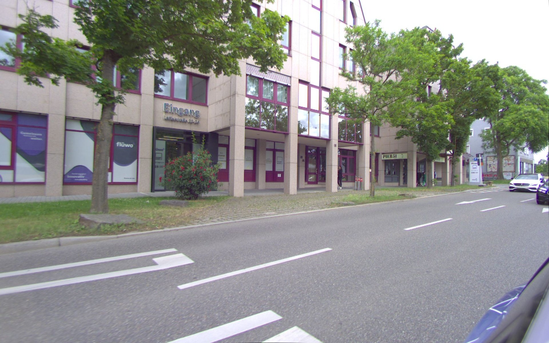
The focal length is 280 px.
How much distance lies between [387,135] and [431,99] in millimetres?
5292

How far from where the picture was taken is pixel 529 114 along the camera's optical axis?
32.1 m

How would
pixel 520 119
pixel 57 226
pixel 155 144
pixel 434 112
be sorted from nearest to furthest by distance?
pixel 57 226 < pixel 155 144 < pixel 434 112 < pixel 520 119

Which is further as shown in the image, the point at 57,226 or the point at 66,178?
the point at 66,178

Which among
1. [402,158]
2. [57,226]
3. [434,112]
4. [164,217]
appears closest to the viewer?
[57,226]

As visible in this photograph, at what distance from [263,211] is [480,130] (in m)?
53.2

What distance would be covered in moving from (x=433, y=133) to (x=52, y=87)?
2440 centimetres

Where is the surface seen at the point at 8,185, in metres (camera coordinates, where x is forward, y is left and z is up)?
(11.86, 10.98, -0.72)

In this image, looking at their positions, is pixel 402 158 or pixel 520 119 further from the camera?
pixel 520 119

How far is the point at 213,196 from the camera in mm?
13148

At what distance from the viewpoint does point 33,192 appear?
12.3 meters

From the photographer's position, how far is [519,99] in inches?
1428

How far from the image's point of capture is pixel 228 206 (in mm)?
10855

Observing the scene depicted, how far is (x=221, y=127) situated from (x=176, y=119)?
8.52 feet

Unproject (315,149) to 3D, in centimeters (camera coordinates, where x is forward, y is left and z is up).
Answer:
(2593, -406, 166)

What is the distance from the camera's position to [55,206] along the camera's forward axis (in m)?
8.35

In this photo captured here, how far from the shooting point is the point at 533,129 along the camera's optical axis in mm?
32379

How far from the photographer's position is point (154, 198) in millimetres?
11385

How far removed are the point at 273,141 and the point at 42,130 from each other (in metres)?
13.0

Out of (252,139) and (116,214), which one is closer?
(116,214)

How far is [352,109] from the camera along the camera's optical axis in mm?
15734

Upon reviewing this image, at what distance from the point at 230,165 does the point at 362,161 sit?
37.0 feet

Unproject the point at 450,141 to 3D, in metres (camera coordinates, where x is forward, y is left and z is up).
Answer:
(25.23, -15.96, 2.30)
